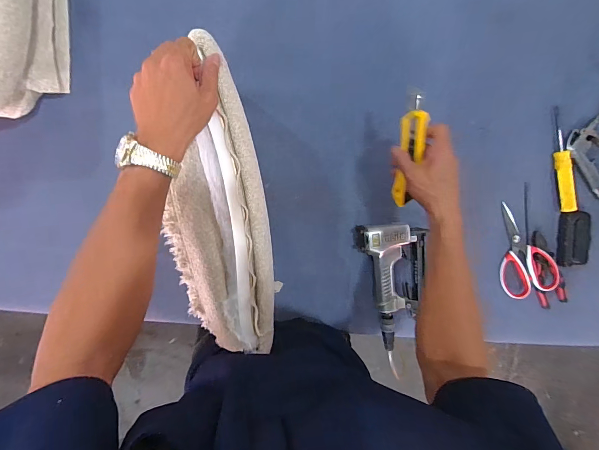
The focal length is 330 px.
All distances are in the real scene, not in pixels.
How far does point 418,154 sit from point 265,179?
0.278m

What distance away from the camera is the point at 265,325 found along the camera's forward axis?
43.7 cm

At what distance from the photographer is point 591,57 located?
0.578 m

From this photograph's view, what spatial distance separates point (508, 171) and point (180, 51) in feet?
1.974

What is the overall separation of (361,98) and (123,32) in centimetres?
42.9

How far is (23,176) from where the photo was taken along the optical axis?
0.579 metres

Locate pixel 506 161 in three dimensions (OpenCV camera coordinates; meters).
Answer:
(0.397, -0.121, 0.624)

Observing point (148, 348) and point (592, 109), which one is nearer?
point (592, 109)

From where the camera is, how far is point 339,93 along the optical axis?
0.587 meters

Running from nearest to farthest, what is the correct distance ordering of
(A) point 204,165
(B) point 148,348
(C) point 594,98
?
(A) point 204,165
(C) point 594,98
(B) point 148,348

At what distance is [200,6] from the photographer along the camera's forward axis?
56.4 centimetres

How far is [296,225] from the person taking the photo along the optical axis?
645 millimetres

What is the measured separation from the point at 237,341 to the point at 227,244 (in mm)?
124

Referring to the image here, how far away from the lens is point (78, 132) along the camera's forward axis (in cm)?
58.2

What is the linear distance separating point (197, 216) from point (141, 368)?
1382 mm

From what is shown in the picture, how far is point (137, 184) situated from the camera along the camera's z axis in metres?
0.323

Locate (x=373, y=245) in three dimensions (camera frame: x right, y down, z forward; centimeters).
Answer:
(13.6, 3.8, 59.4)

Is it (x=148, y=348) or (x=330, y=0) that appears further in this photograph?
(x=148, y=348)

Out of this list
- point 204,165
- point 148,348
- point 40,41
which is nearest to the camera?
point 204,165

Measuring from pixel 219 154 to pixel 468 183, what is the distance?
506 millimetres

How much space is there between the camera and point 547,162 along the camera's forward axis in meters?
0.617

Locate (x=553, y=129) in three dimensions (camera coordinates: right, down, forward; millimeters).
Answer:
(469, -176, 604)

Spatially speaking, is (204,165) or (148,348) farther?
(148,348)
